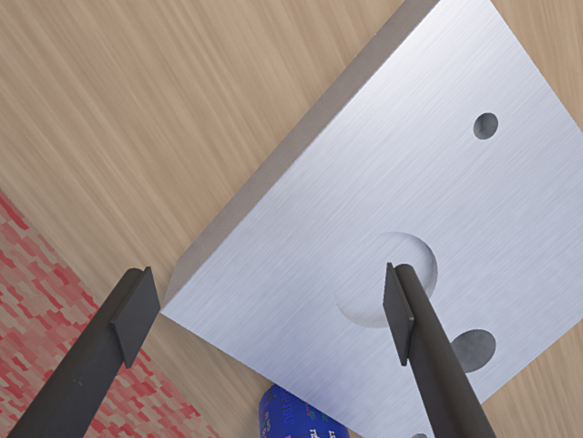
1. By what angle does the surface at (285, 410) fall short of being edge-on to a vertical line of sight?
0°
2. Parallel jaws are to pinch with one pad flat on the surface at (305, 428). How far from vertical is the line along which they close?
90°
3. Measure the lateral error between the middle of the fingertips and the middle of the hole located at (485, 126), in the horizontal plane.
10 centimeters
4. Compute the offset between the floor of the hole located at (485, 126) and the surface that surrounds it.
1 centimeter
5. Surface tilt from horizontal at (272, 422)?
90°
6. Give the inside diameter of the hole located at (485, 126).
1 centimeter
